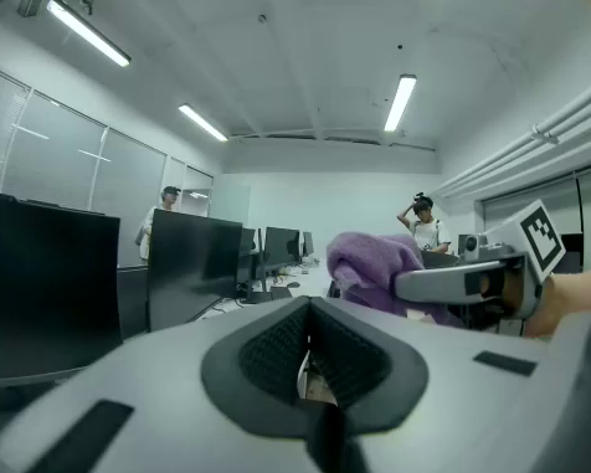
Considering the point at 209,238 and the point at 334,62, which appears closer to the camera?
the point at 209,238

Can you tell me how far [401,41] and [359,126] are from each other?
7.012 ft

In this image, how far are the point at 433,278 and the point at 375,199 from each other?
13.315 feet

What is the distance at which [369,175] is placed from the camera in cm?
382.6

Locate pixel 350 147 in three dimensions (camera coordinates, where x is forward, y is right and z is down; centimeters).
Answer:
(395.0, 129.8, -208.0)

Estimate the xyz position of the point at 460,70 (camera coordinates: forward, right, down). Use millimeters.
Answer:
(1431, 2344, -2259)

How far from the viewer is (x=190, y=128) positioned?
3.205m

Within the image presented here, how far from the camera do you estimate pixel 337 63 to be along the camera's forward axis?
193.5 cm

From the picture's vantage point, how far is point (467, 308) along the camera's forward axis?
0.452 feet

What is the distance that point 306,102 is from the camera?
106.82 inches

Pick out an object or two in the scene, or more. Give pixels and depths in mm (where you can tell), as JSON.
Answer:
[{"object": "monitor", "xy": [6, 274]}, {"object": "cloth", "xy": [370, 261], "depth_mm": 155}]

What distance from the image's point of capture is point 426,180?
11.797 feet

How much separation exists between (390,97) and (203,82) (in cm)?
333.4

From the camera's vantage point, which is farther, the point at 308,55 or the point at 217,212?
the point at 217,212

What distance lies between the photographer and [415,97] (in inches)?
89.64

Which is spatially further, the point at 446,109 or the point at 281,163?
the point at 281,163

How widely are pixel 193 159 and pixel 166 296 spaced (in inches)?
155.01

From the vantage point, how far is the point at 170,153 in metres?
2.924
